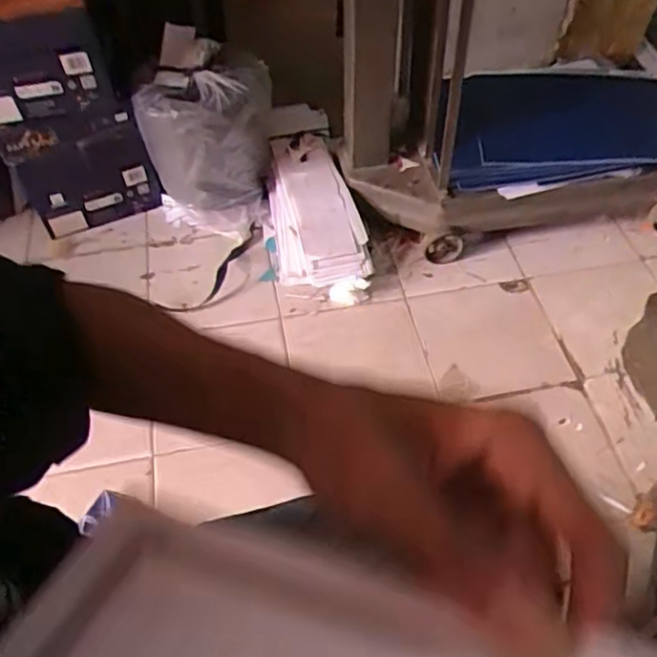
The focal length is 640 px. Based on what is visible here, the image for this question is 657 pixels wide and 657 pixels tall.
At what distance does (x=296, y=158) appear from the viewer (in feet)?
5.574

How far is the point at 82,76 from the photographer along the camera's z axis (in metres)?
1.419

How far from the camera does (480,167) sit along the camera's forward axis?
5.009 ft

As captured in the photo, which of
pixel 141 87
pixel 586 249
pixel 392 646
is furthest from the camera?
pixel 586 249

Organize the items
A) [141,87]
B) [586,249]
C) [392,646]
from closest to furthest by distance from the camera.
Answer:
1. [392,646]
2. [141,87]
3. [586,249]

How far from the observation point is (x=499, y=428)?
8.29 inches

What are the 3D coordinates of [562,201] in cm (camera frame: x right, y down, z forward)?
(57.8, -31.2, 158.3)

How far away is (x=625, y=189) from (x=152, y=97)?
1.147 meters

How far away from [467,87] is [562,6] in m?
0.407

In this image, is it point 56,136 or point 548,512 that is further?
point 56,136

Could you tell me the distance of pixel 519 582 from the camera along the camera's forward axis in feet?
0.641

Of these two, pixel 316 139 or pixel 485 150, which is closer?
pixel 485 150

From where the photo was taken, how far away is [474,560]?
20.1cm

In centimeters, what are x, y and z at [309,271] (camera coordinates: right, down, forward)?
(-4.5, -13.6, 153.6)

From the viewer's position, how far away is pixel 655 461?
4.271ft

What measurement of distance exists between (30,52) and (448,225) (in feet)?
3.371

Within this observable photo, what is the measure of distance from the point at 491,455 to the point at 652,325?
149.5cm

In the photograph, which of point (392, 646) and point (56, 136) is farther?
point (56, 136)

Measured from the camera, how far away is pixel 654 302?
1.573 meters

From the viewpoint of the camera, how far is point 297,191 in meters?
1.637

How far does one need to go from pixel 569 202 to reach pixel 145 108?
1.036m

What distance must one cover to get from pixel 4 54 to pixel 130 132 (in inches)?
11.81

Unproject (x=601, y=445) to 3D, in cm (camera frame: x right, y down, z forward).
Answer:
(55.9, 24.0, 131.6)
